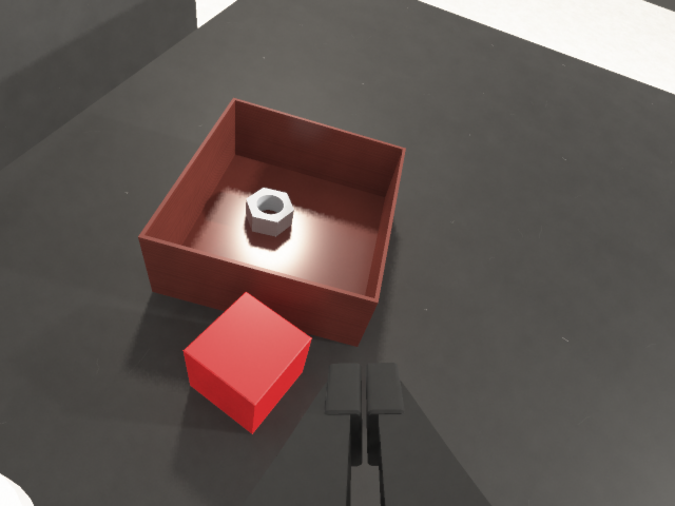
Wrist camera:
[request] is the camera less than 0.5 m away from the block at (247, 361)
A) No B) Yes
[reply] B) Yes
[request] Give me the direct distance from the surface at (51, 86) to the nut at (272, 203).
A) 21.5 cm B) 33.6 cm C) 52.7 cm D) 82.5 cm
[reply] C) 52.7 cm
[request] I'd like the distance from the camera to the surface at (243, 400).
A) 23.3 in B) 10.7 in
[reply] B) 10.7 in
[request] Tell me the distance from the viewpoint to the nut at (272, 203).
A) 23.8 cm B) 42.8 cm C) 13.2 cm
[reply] B) 42.8 cm
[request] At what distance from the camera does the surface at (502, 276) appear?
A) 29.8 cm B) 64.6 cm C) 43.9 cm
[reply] C) 43.9 cm
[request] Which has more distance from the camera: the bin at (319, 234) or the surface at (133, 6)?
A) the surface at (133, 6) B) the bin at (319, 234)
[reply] A) the surface at (133, 6)
